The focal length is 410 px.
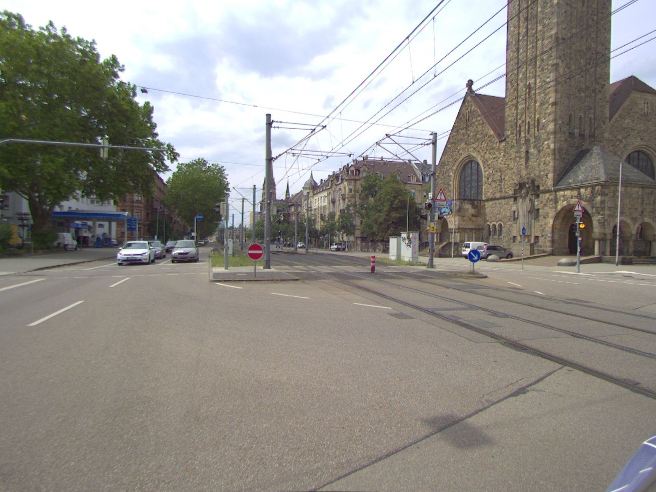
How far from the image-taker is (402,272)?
1882 cm

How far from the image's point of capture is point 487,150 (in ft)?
161

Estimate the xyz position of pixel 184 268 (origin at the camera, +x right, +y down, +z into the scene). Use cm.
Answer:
(-721, 108, 2045)

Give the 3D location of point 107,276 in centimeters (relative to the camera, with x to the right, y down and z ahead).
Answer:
(-896, 120, 1657)

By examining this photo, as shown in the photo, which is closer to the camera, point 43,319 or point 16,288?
point 43,319

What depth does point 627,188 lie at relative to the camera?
34.7 meters

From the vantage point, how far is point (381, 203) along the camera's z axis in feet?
211

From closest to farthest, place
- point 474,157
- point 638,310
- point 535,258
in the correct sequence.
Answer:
point 638,310
point 535,258
point 474,157

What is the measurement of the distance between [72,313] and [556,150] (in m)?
42.5

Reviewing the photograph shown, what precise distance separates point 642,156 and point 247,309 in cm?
5342

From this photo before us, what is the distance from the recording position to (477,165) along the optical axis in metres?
52.1

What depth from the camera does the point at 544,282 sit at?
1556 centimetres

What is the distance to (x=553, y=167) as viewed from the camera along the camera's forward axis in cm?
3962

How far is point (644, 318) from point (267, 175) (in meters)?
15.9

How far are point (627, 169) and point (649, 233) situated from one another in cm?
606

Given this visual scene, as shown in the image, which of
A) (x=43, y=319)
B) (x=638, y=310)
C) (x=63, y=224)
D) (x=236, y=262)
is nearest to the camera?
(x=43, y=319)

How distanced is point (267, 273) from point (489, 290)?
8799 mm

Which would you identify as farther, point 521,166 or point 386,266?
point 521,166

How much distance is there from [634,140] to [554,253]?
17.4 meters

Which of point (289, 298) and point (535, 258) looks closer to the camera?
point (289, 298)

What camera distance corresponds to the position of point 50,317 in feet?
26.6

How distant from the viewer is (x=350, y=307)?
8.93 m

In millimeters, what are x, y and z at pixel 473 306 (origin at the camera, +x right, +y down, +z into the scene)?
(3320, 1341, 9283)
